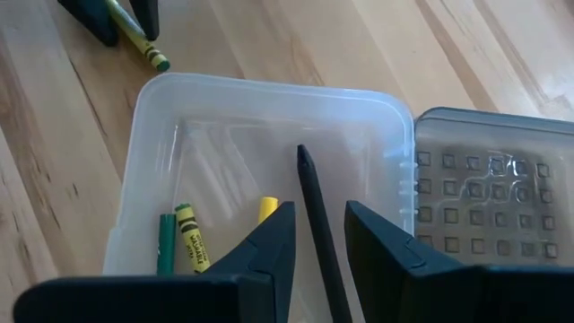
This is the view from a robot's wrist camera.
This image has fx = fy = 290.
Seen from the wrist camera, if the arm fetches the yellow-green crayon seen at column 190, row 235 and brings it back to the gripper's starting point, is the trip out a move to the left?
yes

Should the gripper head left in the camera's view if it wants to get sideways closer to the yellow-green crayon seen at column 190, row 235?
yes

